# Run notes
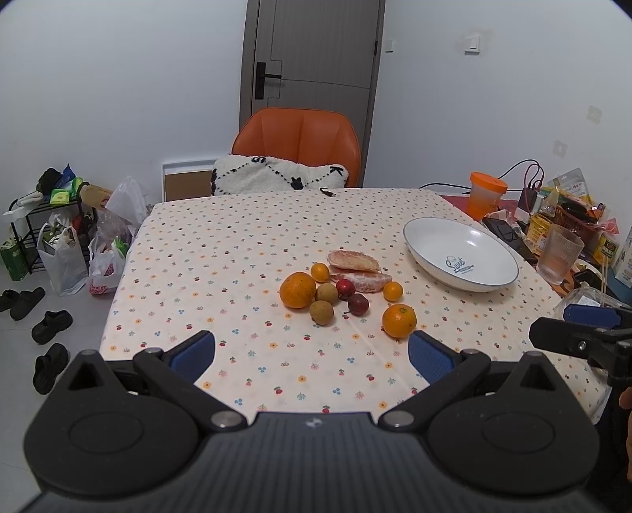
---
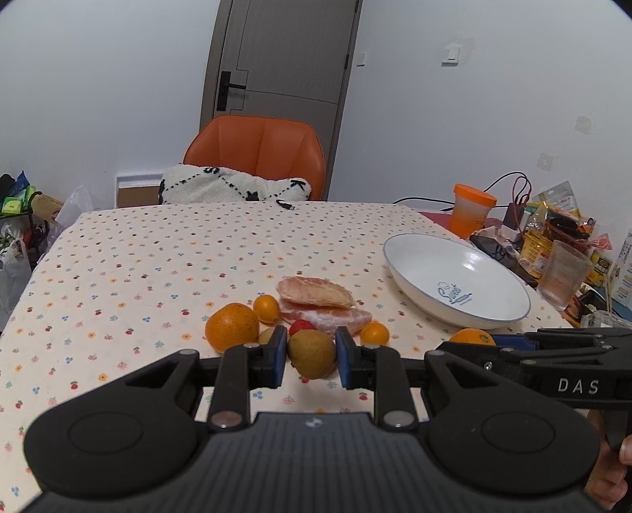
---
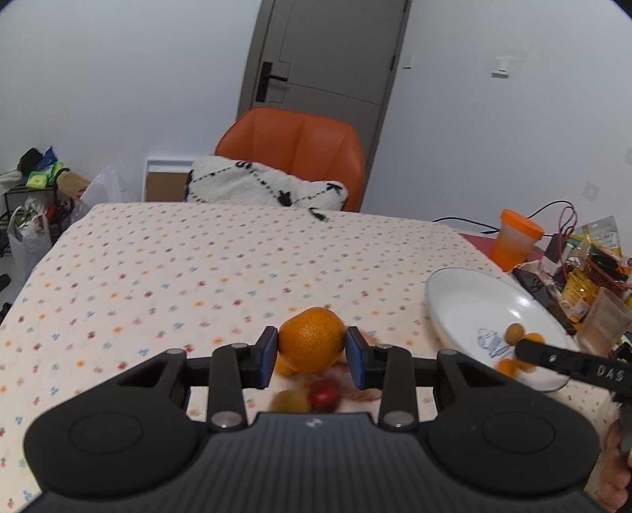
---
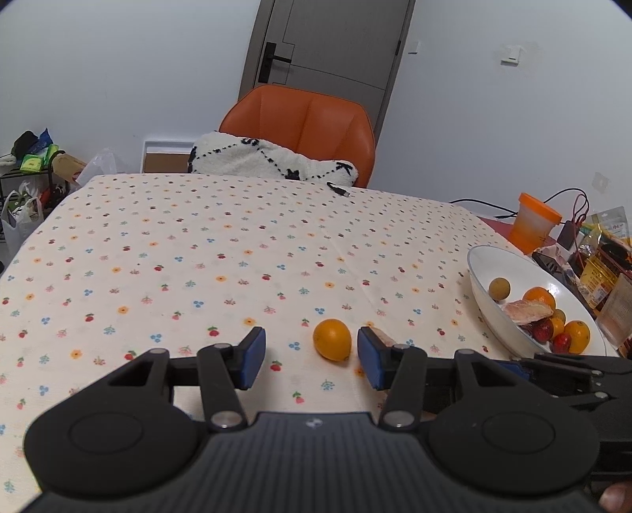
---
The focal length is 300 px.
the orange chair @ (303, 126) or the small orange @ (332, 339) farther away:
The orange chair
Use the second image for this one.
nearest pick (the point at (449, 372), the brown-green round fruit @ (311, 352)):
The point at (449, 372)
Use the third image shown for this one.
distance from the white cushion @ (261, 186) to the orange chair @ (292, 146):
21.3 centimetres
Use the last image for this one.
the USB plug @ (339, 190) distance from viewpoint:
46.1 centimetres
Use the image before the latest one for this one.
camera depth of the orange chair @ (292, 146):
91.7 centimetres
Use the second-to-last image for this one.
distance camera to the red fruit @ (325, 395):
18.3 centimetres
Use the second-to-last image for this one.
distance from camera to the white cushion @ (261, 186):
81.0 centimetres
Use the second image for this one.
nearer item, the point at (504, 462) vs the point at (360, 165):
The point at (504, 462)
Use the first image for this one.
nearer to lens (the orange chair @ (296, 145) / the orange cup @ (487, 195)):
The orange cup
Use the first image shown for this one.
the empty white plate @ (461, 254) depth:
47.8 centimetres
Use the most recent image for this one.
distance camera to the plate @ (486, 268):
30.0 centimetres
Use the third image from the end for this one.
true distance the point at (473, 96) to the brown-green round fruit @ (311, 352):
123.1 centimetres
